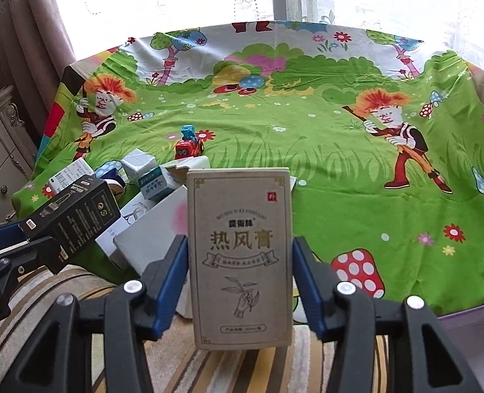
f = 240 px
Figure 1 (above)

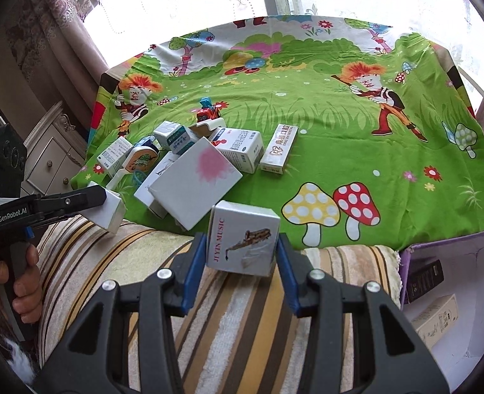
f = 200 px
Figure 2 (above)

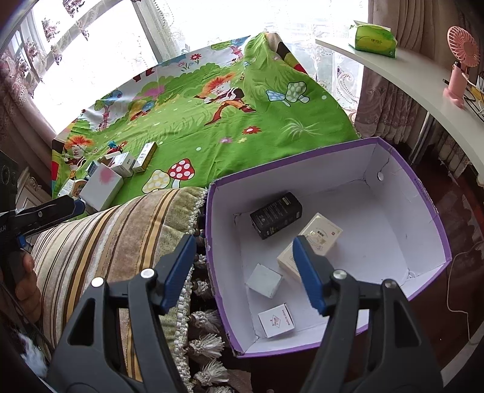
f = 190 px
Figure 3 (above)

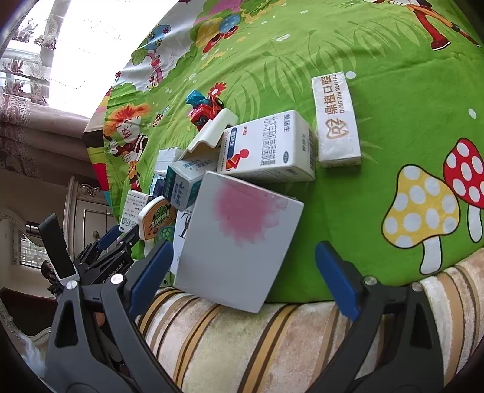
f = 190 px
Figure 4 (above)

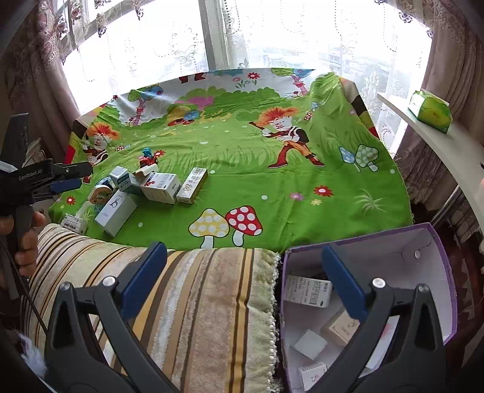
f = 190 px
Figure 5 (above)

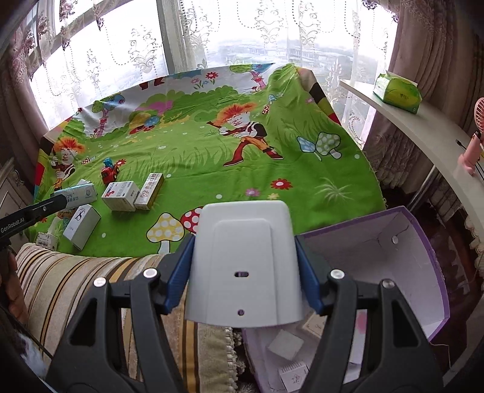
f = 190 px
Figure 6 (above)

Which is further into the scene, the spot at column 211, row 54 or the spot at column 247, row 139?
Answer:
The spot at column 211, row 54.
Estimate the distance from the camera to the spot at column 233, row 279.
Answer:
8.4 cm.
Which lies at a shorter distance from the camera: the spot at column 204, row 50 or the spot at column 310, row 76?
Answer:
The spot at column 310, row 76.
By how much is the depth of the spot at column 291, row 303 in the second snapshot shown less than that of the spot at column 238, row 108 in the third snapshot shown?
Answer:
32.8 cm.
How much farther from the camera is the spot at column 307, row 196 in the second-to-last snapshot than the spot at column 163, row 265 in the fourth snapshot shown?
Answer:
20.7 cm.
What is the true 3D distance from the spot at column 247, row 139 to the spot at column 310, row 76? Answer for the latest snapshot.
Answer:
21.9 cm.
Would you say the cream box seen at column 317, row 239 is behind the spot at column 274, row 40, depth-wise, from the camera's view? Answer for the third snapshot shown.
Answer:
No.
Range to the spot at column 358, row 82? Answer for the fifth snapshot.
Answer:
55.0 cm.
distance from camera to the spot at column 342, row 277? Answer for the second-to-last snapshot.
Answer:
7.8 cm.
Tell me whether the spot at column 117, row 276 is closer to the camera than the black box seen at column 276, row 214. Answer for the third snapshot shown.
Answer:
Yes.
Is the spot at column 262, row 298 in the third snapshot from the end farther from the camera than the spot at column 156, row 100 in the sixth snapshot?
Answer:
No.
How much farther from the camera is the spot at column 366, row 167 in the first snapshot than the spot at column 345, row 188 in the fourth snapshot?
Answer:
18.6 cm.
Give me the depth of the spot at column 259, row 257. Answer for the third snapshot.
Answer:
29.3 cm.
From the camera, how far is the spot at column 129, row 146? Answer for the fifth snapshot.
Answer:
51.0 cm.
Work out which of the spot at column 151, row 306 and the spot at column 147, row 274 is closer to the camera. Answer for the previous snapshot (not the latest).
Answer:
The spot at column 147, row 274.
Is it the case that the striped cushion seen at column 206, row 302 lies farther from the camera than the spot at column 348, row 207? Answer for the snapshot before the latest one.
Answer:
No.
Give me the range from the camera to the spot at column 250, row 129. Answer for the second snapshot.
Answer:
29.9 cm.
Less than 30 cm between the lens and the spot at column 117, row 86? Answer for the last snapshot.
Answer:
No.
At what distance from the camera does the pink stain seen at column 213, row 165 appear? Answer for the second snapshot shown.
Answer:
21.3 cm.
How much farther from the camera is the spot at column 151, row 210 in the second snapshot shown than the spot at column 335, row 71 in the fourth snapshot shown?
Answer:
9.3 cm.
